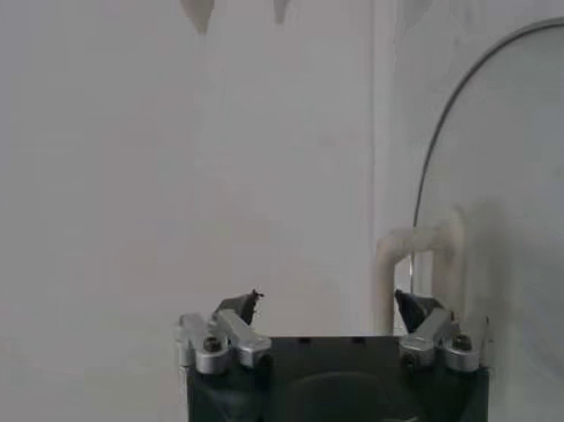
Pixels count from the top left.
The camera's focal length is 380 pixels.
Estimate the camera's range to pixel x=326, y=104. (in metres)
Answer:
about 0.531 m
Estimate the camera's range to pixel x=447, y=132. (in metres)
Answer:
about 0.265 m
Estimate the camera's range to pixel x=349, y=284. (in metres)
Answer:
about 0.554 m
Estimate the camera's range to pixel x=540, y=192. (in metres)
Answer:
about 0.163 m
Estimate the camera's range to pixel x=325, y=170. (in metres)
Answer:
about 0.539 m
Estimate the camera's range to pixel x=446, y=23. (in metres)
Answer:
about 0.265 m
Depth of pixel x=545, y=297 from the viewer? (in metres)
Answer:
about 0.159 m
